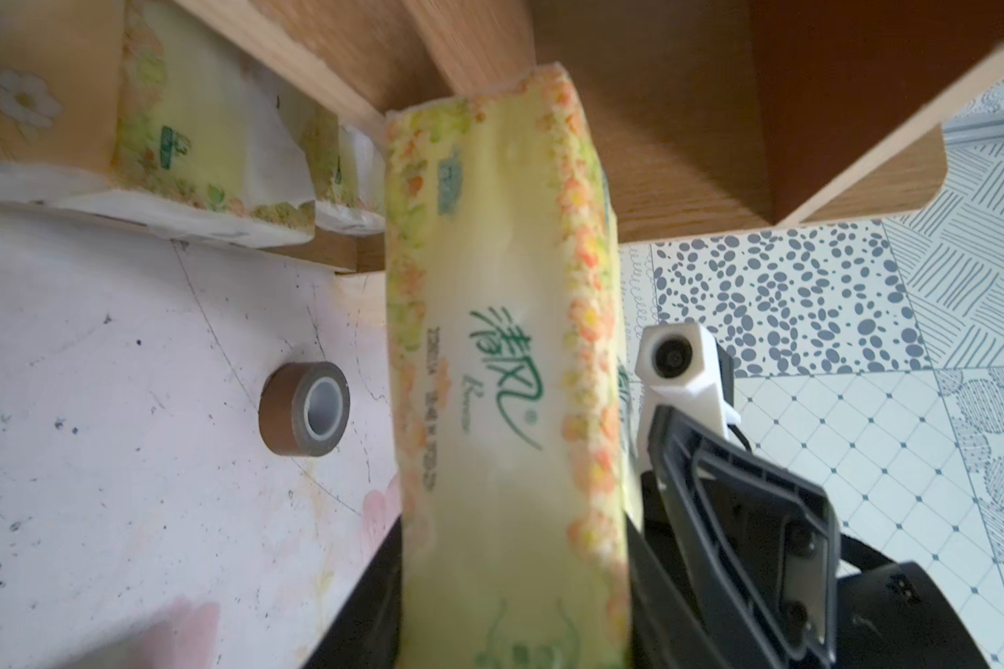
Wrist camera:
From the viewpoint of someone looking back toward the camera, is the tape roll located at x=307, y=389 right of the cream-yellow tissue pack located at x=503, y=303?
yes
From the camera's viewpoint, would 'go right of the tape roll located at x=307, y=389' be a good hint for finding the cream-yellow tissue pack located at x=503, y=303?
yes
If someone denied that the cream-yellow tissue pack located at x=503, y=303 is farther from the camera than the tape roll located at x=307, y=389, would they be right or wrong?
right
